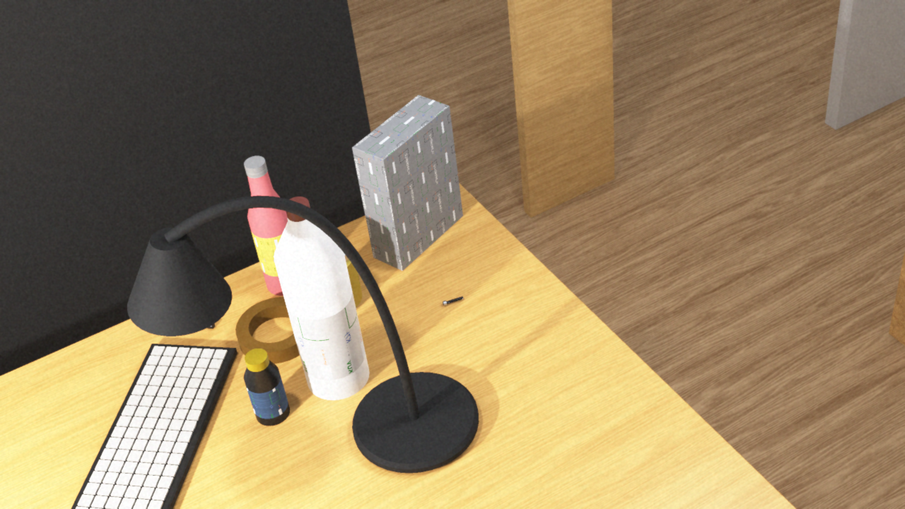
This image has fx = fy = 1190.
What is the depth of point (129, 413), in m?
1.635
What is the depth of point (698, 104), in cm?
357.2
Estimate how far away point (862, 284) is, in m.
2.934
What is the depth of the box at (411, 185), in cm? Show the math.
True span ≈ 22.5 cm
Endpoints: (397, 112), (424, 250)
Apparent span = √((424 - 397)² + (250 - 112)²) = 141 px
Depth = focal length × true span / apparent span = 1190 × 22.5 / 141 = 189.9 cm
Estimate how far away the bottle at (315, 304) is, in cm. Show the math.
True span ≈ 8.5 cm
Endpoints: (288, 312), (352, 295)
Apparent span = √((352 - 288)² + (312 - 295)²) = 66 px
Depth = focal length × true span / apparent span = 1190 × 8.5 / 66 = 153.3 cm
